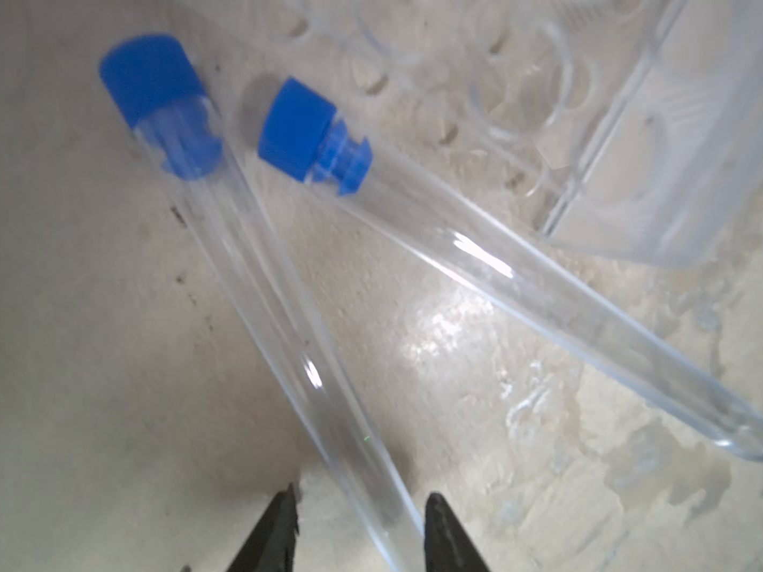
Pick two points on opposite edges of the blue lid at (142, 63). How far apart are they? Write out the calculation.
Actual size ≈ 1.4 cm
Opposite edges: (129, 39), (165, 106)
Size in the image = √((165 - 129)² + (106 - 39)²) = 76 px
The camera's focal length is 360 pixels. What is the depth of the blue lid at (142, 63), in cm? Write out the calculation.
Depth = focal length × actual size / size in the image = 360 × 1.4 / 76 = 6.6 cm
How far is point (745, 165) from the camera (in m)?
0.092
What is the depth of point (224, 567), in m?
0.105
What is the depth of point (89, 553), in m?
0.098
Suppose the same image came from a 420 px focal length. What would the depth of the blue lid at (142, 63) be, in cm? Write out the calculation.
Depth = focal length × actual size / size in the image = 420 × 1.4 / 76 = 7.7 cm
